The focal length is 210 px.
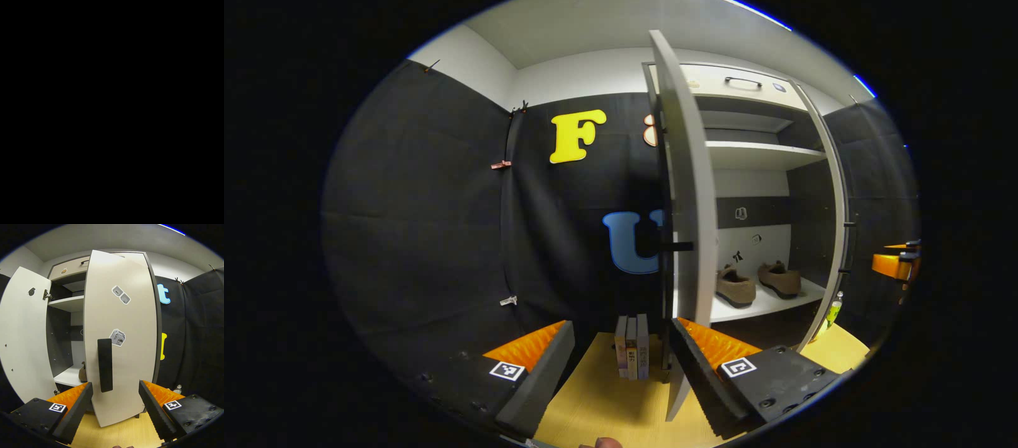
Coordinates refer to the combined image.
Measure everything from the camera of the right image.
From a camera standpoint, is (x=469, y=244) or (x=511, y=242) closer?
(x=469, y=244)

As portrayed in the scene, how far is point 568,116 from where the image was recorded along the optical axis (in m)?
0.911

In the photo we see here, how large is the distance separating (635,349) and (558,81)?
158.4cm

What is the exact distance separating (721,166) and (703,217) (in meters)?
0.565

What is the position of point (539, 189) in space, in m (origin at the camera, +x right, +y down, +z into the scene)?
(-0.389, -0.190, 0.907)

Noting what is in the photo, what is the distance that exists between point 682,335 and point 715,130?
2.536 ft

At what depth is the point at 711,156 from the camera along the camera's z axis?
483 mm

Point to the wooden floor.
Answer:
(606,408)

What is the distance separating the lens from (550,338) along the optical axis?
10.8cm

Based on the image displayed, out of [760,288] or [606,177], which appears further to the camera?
[606,177]

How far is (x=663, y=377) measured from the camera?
0.502 metres

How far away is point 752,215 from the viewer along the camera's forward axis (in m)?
0.626

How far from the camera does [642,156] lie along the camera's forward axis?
89.9 centimetres

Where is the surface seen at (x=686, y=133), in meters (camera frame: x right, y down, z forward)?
(0.059, -0.094, 0.160)

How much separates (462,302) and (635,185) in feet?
3.077

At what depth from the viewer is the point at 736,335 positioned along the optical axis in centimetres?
51.0

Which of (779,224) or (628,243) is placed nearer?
(779,224)

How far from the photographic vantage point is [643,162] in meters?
0.901
